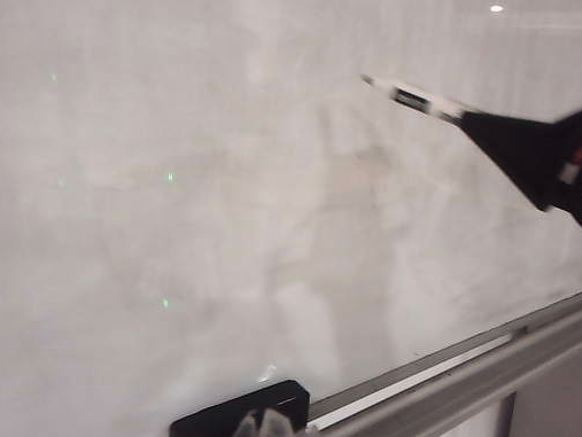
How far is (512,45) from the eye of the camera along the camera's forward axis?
1.869 feet

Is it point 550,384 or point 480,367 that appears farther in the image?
point 550,384

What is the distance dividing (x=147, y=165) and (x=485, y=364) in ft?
1.758

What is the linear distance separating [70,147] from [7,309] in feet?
0.346

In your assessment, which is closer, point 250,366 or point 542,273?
point 250,366

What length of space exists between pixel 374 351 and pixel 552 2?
445 millimetres

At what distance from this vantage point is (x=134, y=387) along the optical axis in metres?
0.389

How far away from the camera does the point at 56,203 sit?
32.3 centimetres

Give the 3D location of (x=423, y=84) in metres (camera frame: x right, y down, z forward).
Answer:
(0.126, -0.128, 0.498)

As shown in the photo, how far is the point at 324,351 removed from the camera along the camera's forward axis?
50.7 centimetres

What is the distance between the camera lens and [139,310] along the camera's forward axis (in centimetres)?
37.5

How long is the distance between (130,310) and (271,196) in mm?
137

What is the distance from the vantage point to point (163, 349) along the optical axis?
1.299 feet

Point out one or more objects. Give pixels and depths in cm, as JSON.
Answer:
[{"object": "eraser", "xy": [211, 436], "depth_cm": 41.2}, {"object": "whiteboard tray", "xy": [468, 372], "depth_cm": 66.2}]

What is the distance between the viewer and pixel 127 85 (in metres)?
0.332

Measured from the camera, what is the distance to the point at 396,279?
548mm

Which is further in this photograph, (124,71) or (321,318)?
(321,318)

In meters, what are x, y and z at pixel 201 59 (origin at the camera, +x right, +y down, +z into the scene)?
(-0.060, -0.108, 0.357)
